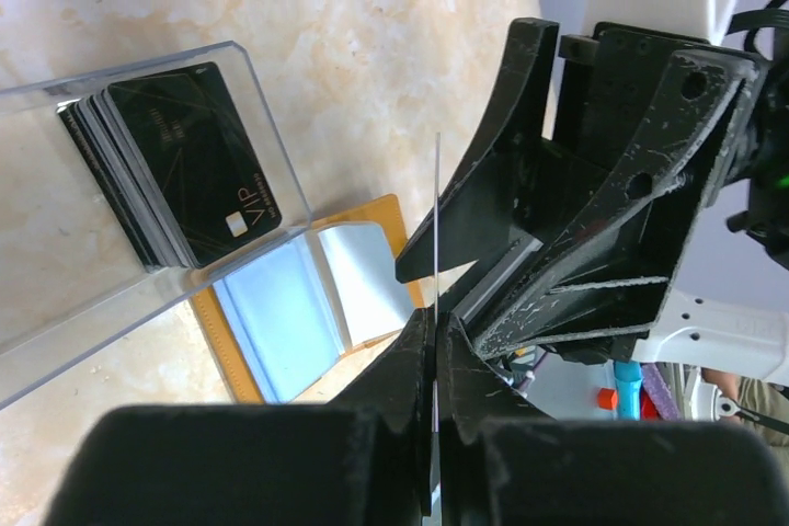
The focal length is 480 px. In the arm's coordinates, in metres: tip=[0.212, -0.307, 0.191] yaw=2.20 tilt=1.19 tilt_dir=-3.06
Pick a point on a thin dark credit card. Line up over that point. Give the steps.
Thin dark credit card: at (172, 104)
Spot straight below the gripper: (176, 306)
Gap right in the image ≈ -0.025 m
Gap up in the image ≈ 0.093 m
Image right, in the arm's axes = (cos(yaw), sin(yaw)) = (cos(2.20), sin(2.20)) = (-0.589, 0.808)
Image up, in the arm's axes = (-sin(yaw), cos(yaw)) = (-0.808, -0.589)
Move = gap right × image right + gap up × image up = -0.025 × (-0.589, 0.808) + 0.093 × (-0.808, -0.589) = (-0.060, -0.075) m
Goal = tip + move = (0.212, -0.307) + (-0.060, -0.075) = (0.152, -0.382) m
Length of the move = √((-0.060)² + (-0.075)²) = 0.096 m
Lined up already (within 0.02 m)? 0.096 ≥ 0.02, so no
